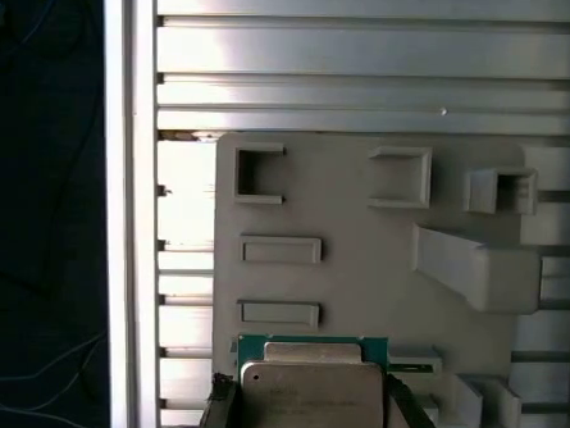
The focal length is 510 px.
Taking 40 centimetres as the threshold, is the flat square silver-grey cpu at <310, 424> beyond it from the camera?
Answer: No
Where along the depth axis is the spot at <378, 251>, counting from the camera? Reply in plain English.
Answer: Roughly 36.2 centimetres.
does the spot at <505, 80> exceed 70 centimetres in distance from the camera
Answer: No
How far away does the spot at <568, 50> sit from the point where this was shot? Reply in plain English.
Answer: Estimated at 35.9 centimetres.
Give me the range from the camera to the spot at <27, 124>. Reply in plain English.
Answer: About 118.5 centimetres from the camera.
